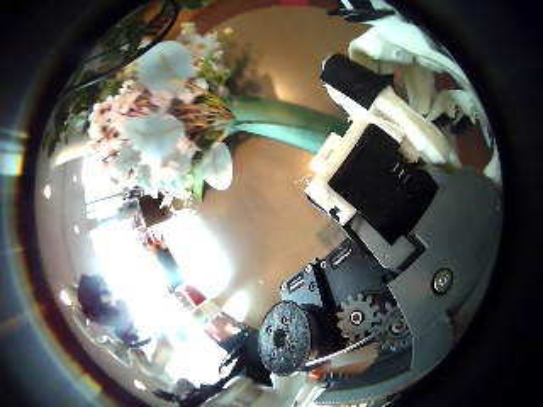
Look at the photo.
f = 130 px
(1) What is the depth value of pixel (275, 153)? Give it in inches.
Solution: About 5.7 inches.
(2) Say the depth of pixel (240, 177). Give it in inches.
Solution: About 7.1 inches.
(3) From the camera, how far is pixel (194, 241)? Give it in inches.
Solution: About 12.1 inches.
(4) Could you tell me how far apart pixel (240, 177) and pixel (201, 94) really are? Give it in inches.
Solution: About 4.6 inches.
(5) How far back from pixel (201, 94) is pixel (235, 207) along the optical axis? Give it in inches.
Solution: About 3.8 inches.
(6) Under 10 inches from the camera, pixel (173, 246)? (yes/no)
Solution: No.
